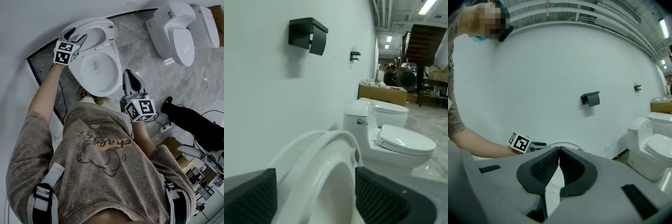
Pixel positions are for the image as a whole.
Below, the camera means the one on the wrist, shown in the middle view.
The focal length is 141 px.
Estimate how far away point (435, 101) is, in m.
3.382
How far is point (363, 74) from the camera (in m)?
2.414
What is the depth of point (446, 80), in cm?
313.7
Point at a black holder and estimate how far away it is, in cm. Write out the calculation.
Location: (309, 36)
Edge pixels: (303, 48), (311, 17)
Span in pixels = √((311 - 303)² + (48 - 17)²) = 32 px
Actual span ≈ 11.9 cm
Distance = focal length × actual span / span in pixels = 141 × 11.9 / 32 = 52.4 cm
